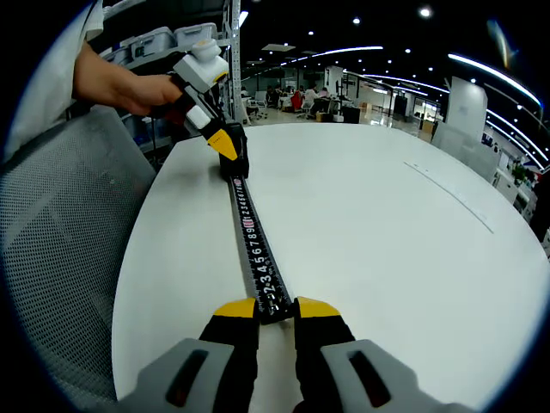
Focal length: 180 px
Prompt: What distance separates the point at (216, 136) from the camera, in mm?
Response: About 230 mm from the camera.

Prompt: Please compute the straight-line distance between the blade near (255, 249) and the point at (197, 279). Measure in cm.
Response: They're about 6.1 cm apart.

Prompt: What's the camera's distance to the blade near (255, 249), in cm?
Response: I'd say 15.6 cm.

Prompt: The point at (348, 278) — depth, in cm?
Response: Its depth is about 14.4 cm.

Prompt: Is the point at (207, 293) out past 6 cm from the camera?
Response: Yes.

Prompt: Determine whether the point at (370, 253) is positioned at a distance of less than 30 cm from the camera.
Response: Yes.

